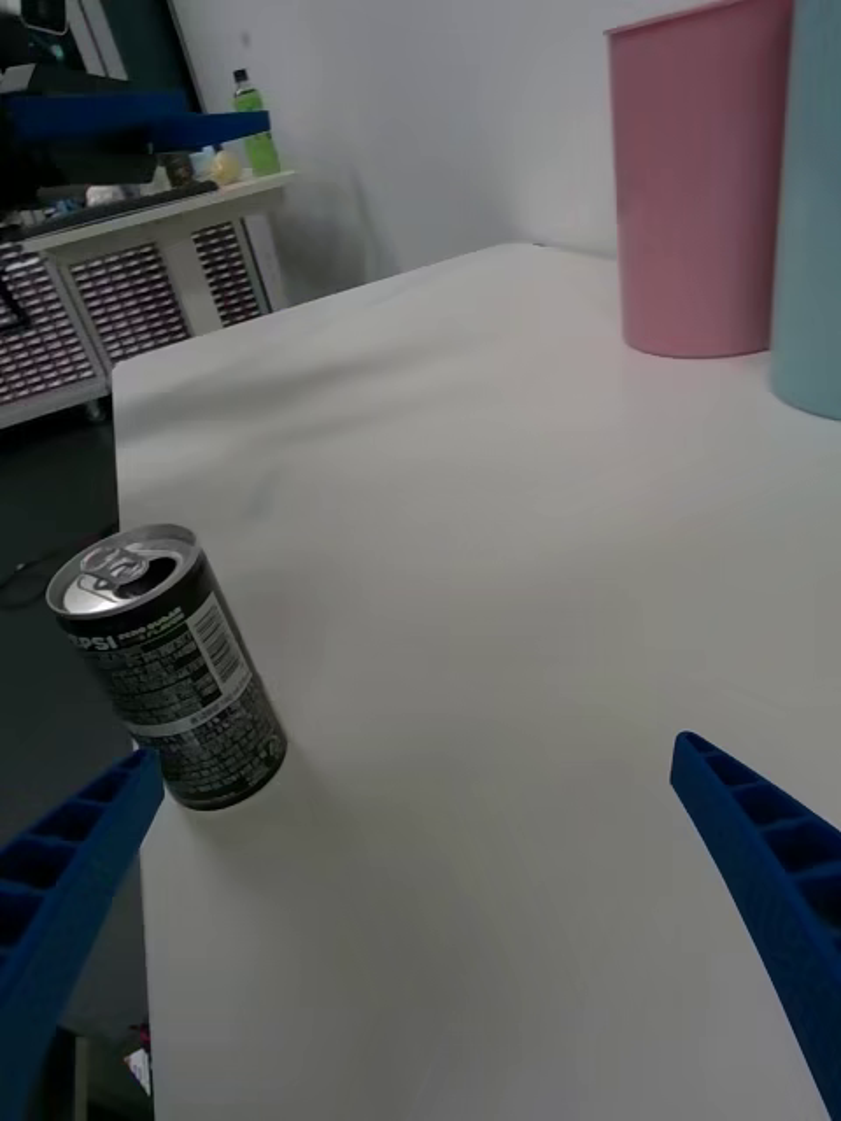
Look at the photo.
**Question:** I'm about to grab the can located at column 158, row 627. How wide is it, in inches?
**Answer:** 1.9 in

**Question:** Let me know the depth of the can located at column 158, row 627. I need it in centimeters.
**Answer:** 21.9 cm

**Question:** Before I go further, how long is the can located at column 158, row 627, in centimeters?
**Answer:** 11.2 cm

